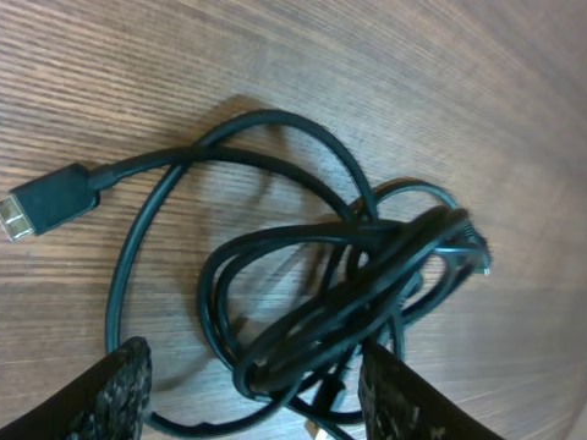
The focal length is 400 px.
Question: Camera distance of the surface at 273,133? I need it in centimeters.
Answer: about 16.5 centimeters

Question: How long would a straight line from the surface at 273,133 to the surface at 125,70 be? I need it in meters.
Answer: about 0.063 meters

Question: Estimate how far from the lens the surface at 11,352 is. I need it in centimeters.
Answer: about 13.2 centimeters

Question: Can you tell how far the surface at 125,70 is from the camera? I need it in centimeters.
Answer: about 12.4 centimeters

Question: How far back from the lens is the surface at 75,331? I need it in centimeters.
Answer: about 14.3 centimeters

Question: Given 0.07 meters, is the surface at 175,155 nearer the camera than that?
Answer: no

